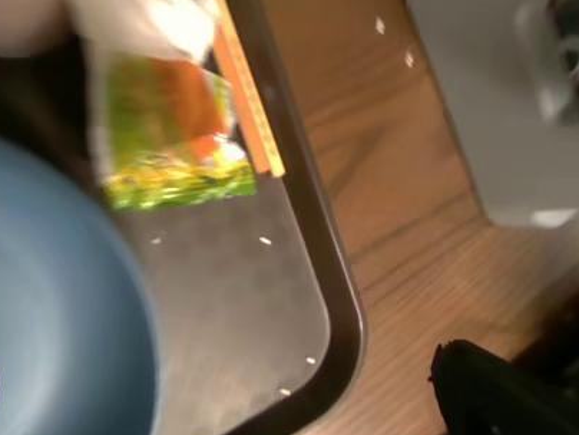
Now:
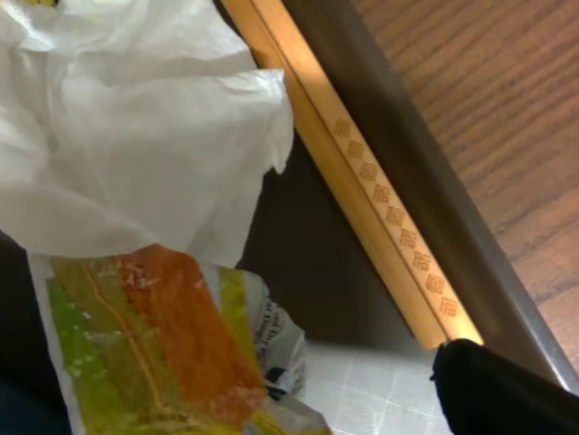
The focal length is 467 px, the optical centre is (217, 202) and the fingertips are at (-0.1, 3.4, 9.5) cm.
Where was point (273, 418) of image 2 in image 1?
[225, 154]
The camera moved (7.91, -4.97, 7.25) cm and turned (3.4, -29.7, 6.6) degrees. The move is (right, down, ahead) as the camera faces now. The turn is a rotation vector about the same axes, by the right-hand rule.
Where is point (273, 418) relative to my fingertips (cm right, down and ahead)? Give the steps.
In image 1: (225, 154)
Lens distortion: small
Without the rotation = (225, 154) rotated by (-3.4, 29.7, -6.6) degrees = (487, 161)
Disparity in y = 161 − 418 = -257 px
Pixels from centre = 161 − 202 = -41 px
Depth = (focal length × move down − pixels from centre × move ahead) / disparity = (467 × (-4.97) − (-41) × 7.25) / (-257) = (-2320.99 − (-297.25)) / (-257) = -2023.74 / (-257) = 7.9 cm
Right of the camera = (x − centre x) × depth / focal length = (273 − 217) × 7.9 / 467 = 0.9 cm
Down from the camera = (y − centre y) × depth / focal length = (418 − 202) × 7.9 / 467 = 3.7 cm
Offset = (right, down, depth) − fingertips = (0.9, 3.7, 7.9) − (-0.1, 3.4, 9.5) = (1.0, 0.3, -1.6) cm
Is that point where the fingertips would close? yes
